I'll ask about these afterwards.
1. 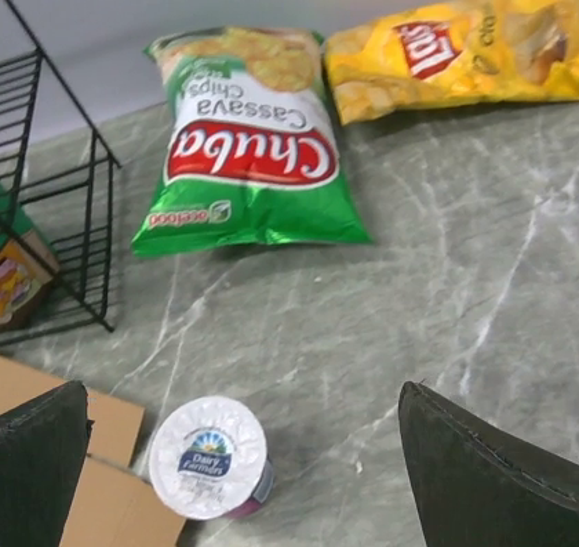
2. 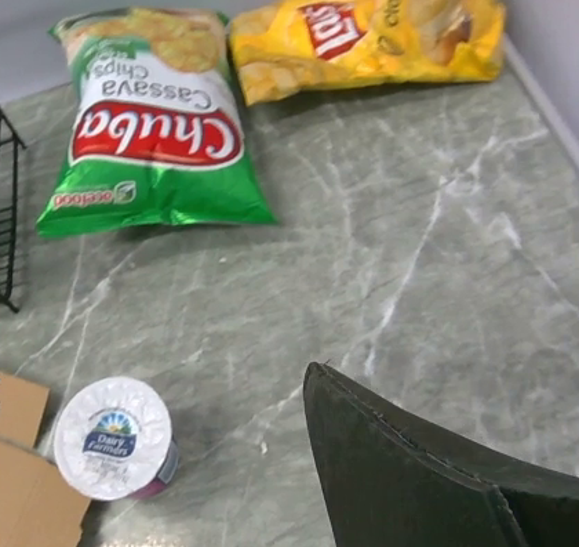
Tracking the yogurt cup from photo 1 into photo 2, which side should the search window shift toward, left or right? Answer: Left.
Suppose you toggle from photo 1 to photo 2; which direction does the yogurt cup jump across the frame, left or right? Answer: Left.
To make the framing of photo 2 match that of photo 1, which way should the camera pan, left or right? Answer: Left.
